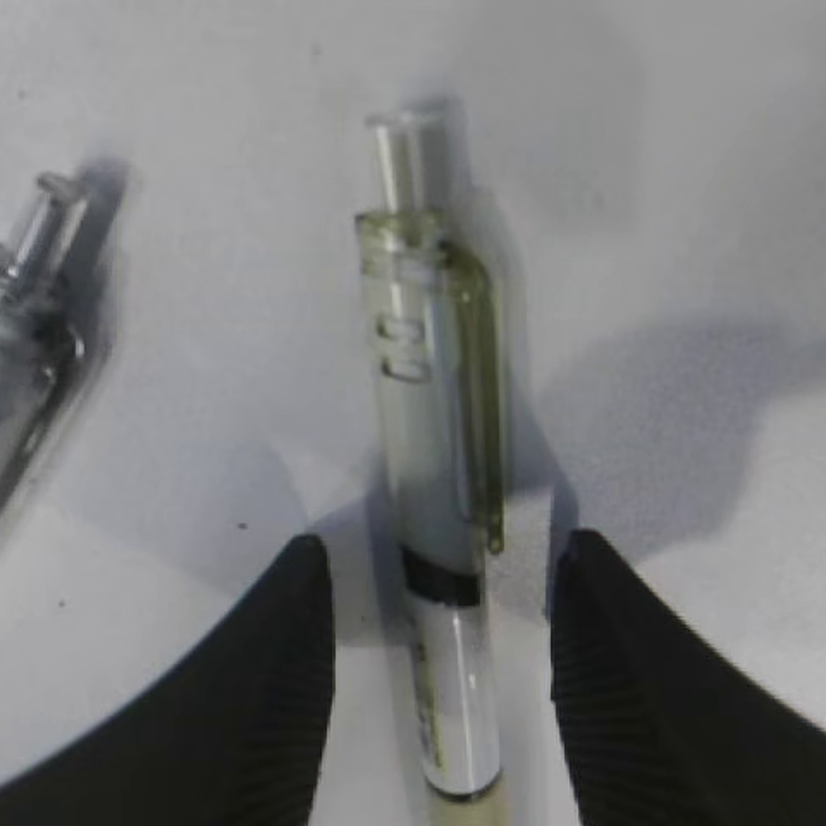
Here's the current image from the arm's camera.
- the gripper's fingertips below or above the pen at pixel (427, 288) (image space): Below.
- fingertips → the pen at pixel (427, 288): 4.3 centimeters.
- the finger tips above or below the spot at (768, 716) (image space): Above.
